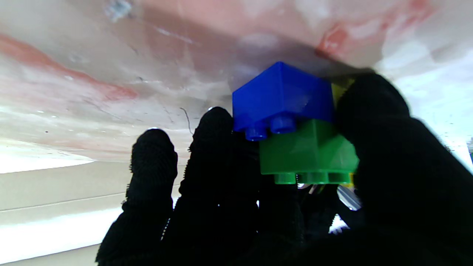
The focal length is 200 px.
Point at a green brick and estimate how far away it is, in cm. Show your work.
Pixel: (307, 151)
Edges: (307, 184), (310, 119)
Size in the image = sqrt((310 - 307)^2 + (184 - 119)^2) = 65 px
Physical size: about 2.6 cm
Distance = focal length * physical size / size in the image = 200 * 2.6 / 65 = 8.0 cm
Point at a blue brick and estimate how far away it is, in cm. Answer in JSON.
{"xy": [280, 95], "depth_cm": 6.9}
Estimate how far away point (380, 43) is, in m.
0.065
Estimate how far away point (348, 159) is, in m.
0.081
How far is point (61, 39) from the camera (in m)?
0.063
